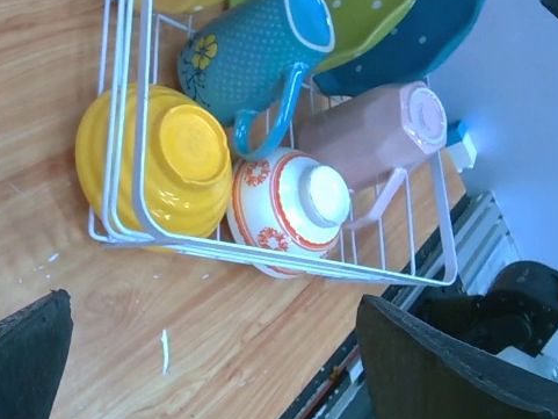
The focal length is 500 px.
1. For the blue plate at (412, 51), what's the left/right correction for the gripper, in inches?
6.9 to the right
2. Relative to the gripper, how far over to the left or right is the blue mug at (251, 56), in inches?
0.9 to the right
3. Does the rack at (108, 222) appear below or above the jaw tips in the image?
Above.
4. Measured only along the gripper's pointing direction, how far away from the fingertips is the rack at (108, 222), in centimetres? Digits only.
12.1
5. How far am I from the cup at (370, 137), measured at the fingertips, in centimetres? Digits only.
29.9
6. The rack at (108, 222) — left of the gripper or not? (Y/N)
Y.
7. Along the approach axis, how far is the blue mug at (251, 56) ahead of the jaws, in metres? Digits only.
0.241
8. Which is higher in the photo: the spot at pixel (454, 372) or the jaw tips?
The jaw tips.
